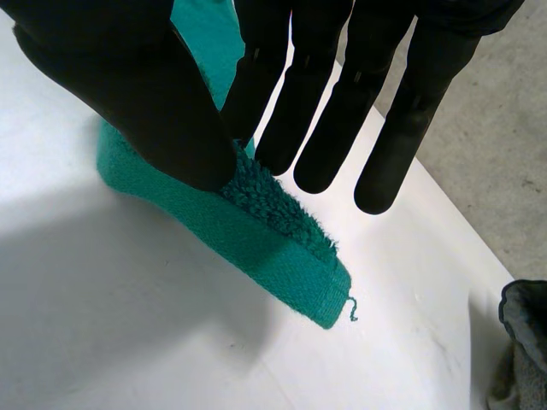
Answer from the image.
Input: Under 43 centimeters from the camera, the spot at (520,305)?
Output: yep
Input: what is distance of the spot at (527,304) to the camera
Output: roughly 0.317 meters
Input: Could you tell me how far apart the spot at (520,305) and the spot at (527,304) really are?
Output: roughly 0.009 meters
